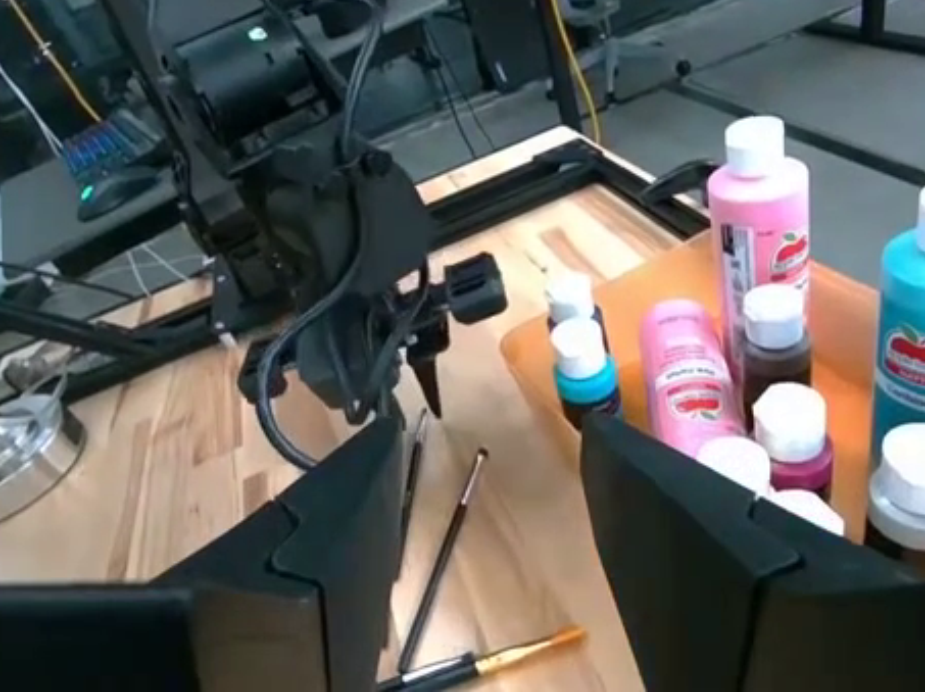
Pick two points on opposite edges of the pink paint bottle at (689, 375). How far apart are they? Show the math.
True size ≈ 4.6 cm
Endpoints: (646, 388), (725, 365)
Size in the image = √((725 − 646)² + (388 − 365)²) = 82 px
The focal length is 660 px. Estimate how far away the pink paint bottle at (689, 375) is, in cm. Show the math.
Depth = focal length × true size / size in the image = 660 × 4.6 / 82 = 37.0 cm
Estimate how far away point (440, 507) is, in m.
0.417
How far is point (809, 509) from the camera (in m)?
0.231
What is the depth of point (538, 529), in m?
0.383
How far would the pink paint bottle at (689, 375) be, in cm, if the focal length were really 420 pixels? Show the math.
Depth = focal length × true size / size in the image = 420 × 4.6 / 82 = 23.6 cm
